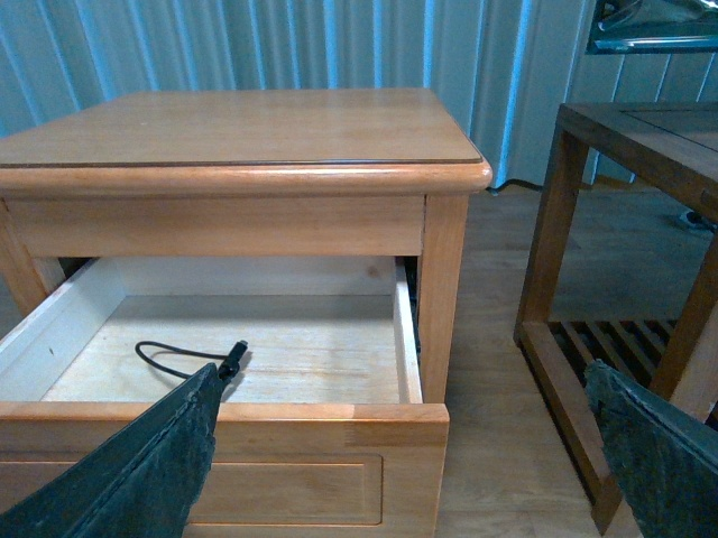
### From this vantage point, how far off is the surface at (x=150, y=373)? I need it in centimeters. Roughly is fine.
44 cm

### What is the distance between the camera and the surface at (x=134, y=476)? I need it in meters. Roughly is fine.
0.07 m

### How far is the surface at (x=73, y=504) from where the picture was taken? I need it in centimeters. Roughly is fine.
6 cm

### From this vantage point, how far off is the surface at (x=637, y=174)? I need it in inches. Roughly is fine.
20 in

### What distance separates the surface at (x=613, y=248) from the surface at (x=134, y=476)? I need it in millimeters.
1423 mm

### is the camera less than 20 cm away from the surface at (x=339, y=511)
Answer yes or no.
No

